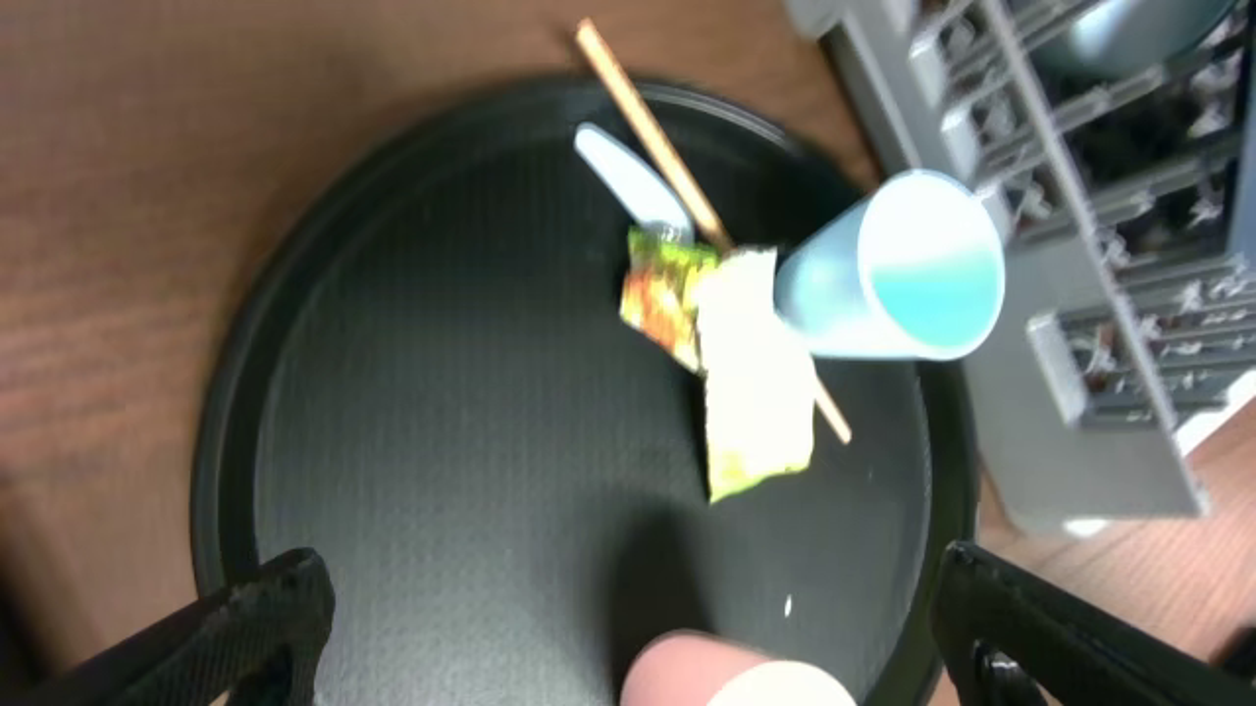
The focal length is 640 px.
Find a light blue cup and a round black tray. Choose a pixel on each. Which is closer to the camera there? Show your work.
Light blue cup: pixel (891, 281), depth ≈ 32.0 cm
Round black tray: pixel (452, 428), depth ≈ 26.8 cm
Compare the depths: 26.8 < 32.0
Closer to the camera: round black tray
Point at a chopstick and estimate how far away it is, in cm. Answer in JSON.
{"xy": [617, 81], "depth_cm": 28.6}
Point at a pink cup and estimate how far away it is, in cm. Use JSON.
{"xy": [695, 669], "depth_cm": 23.0}
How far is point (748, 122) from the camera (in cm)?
32.1
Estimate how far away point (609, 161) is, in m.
0.303
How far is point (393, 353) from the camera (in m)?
0.263
